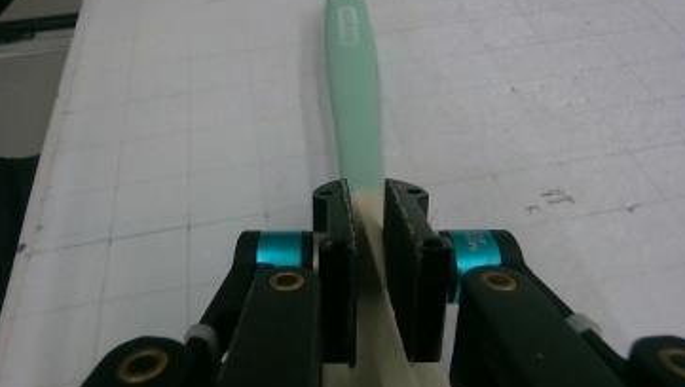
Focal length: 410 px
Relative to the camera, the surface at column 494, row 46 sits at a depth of 17.0 cm.
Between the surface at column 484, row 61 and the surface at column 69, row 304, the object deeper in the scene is the surface at column 484, row 61.
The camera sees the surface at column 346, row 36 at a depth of 15.3 cm.
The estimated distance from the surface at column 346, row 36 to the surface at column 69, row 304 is 12.4 cm.
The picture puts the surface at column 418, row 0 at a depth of 18.9 cm.
